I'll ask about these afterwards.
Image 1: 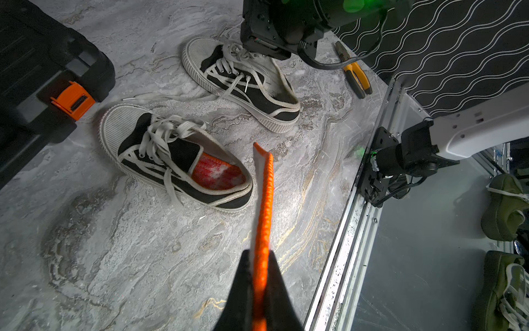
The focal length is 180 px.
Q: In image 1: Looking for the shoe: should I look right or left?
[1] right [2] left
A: 2
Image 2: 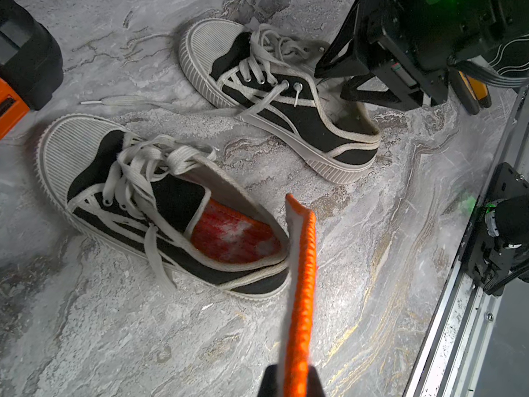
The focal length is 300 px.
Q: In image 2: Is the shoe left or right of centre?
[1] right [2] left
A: 2
